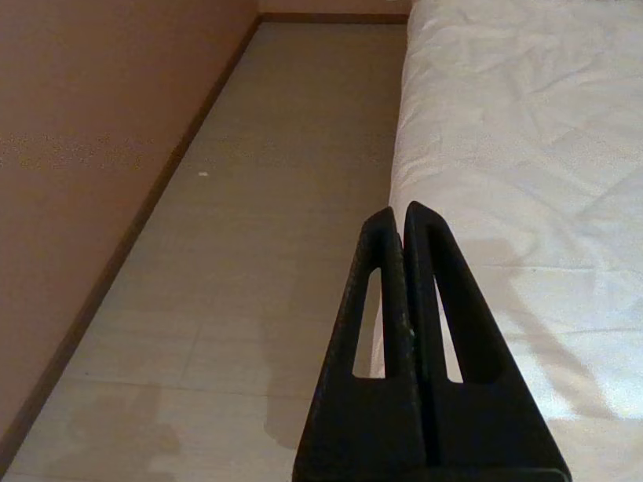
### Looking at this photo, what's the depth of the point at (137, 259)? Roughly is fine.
Around 133 centimetres.

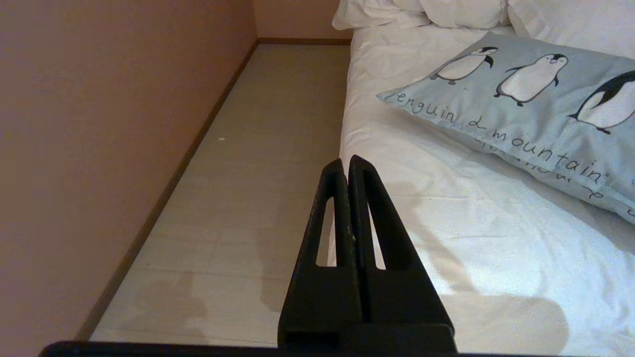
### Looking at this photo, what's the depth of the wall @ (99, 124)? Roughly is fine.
Around 91 centimetres.

